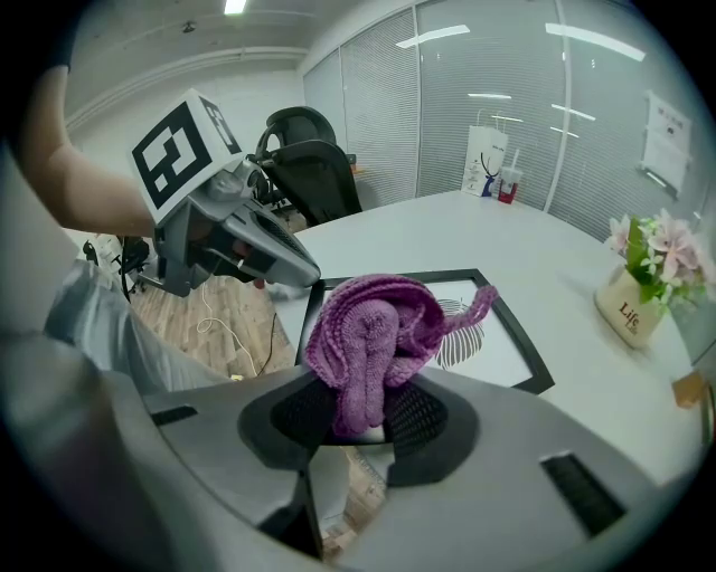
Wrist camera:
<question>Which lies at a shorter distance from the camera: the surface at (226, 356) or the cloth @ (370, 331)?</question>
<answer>cloth @ (370, 331)</answer>
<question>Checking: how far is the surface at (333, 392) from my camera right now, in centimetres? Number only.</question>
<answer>7.9</answer>
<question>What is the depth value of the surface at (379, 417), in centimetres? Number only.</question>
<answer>7.9</answer>
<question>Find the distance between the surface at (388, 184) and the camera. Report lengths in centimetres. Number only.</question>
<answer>177.0</answer>
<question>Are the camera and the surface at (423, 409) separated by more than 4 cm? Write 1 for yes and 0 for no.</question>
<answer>1</answer>
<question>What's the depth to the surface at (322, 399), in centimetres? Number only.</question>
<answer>7.5</answer>
